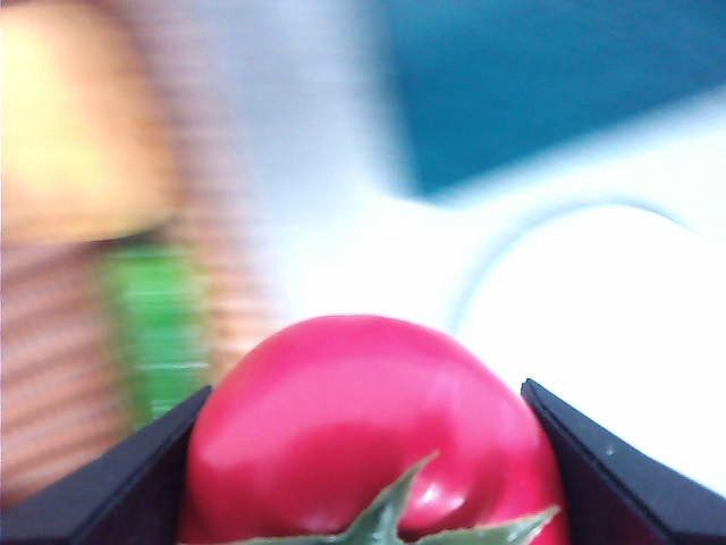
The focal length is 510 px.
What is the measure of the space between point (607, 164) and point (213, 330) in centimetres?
24.8

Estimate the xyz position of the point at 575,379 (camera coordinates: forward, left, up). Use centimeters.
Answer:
(32.2, -12.7, -6.7)

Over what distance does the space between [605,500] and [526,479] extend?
12mm

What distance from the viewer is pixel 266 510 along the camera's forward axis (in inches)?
2.97

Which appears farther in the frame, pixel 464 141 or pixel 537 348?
pixel 537 348

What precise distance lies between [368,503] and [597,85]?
303 millimetres

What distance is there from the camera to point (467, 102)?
291 mm

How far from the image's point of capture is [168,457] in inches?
3.69

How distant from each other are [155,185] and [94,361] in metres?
0.097

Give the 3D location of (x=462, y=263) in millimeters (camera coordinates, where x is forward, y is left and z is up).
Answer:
(303, -53, 5)

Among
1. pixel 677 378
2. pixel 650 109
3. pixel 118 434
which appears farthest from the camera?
pixel 677 378

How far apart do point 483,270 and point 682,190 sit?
0.466 feet

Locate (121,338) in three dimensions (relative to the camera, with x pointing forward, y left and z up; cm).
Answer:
(24.4, 11.8, -3.1)

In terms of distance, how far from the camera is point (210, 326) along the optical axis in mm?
244

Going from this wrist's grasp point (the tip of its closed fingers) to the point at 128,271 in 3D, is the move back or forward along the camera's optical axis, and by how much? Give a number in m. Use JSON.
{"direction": "forward", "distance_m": 0.111}

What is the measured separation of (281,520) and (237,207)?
219mm

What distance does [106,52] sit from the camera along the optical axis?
222 millimetres

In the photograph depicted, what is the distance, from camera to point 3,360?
0.250 m

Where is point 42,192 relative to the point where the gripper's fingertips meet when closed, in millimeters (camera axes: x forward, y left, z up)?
(83, 132, 62)

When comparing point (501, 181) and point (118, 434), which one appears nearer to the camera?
point (118, 434)

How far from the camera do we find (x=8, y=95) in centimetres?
20.2

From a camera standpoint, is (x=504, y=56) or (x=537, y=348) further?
(x=537, y=348)

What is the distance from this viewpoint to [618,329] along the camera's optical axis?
0.325m

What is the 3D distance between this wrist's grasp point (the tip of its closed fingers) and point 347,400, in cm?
4.4

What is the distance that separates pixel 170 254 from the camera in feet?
0.779

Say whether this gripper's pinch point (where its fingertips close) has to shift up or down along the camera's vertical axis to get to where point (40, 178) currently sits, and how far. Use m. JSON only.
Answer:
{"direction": "up", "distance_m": 0.066}

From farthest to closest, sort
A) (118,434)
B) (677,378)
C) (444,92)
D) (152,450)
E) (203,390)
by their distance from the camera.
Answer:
(677,378)
(444,92)
(118,434)
(203,390)
(152,450)
